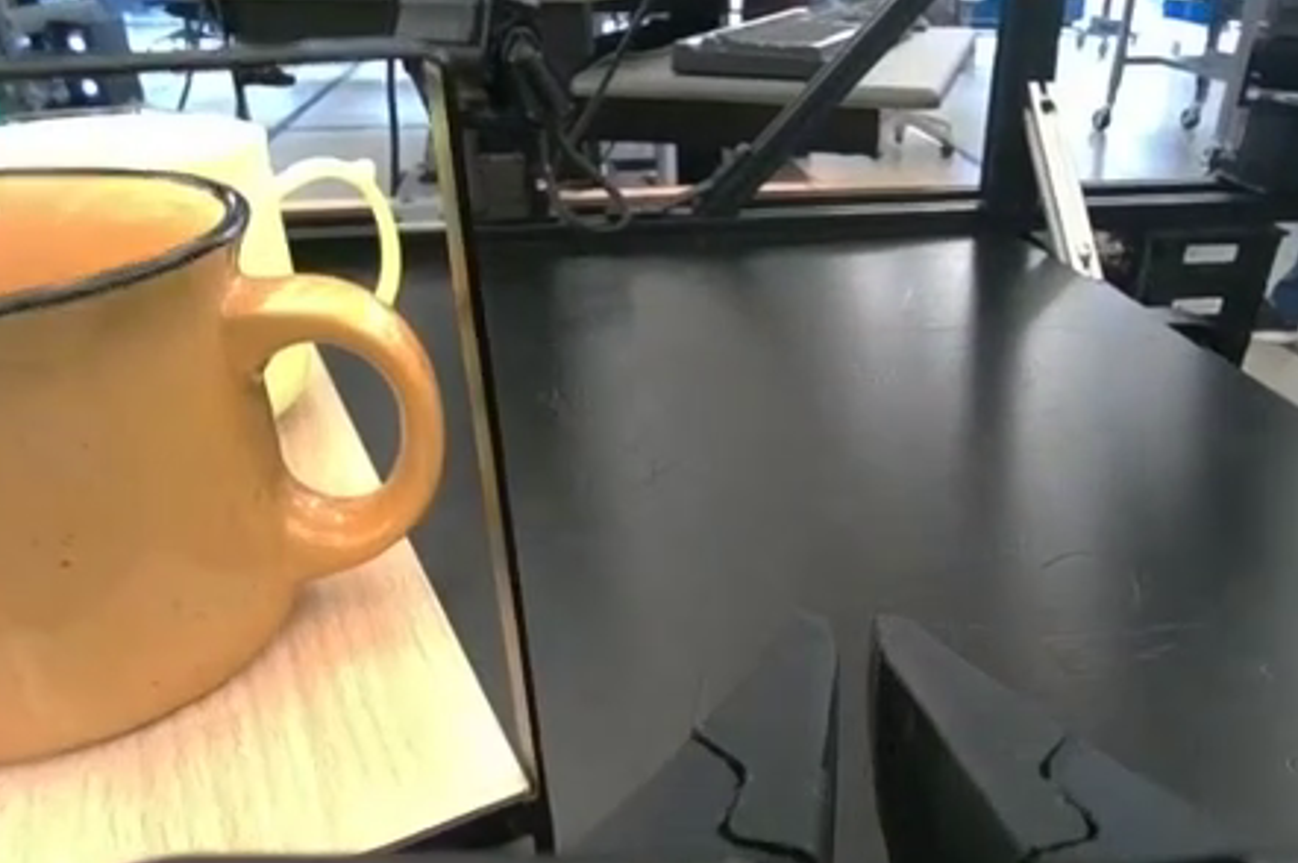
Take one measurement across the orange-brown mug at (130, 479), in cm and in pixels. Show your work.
True span ≈ 12.7 cm
Endpoints: (130, 171), (130, 726)
Apparent span = 726 - 171 = 555 px
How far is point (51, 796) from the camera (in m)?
0.19
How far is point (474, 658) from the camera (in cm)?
28.5
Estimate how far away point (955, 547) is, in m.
0.34
